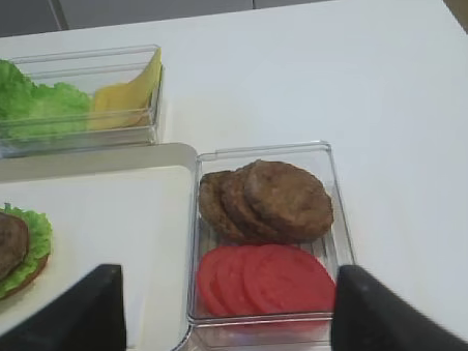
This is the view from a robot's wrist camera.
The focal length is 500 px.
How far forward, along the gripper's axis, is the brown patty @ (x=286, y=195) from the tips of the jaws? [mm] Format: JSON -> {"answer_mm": 322}
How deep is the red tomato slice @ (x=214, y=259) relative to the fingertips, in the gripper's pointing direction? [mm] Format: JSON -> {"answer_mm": 271}
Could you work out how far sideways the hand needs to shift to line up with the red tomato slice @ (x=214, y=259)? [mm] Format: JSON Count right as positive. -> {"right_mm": -11}
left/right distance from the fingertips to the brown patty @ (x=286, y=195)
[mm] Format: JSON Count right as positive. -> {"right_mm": 53}
